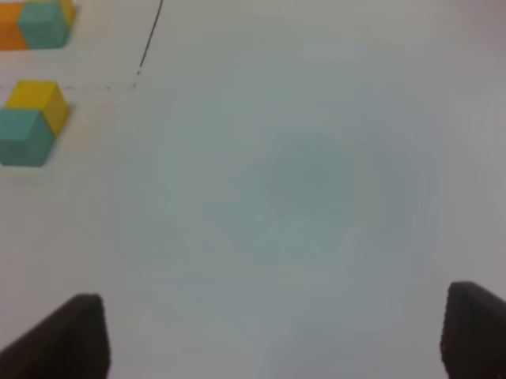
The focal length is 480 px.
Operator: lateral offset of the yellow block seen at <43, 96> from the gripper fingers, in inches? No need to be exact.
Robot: left by 7in
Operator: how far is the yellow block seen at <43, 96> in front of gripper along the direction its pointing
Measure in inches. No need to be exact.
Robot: around 14in
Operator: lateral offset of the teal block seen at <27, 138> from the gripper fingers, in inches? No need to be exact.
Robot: left by 7in
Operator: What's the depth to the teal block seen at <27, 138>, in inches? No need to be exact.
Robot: around 16in
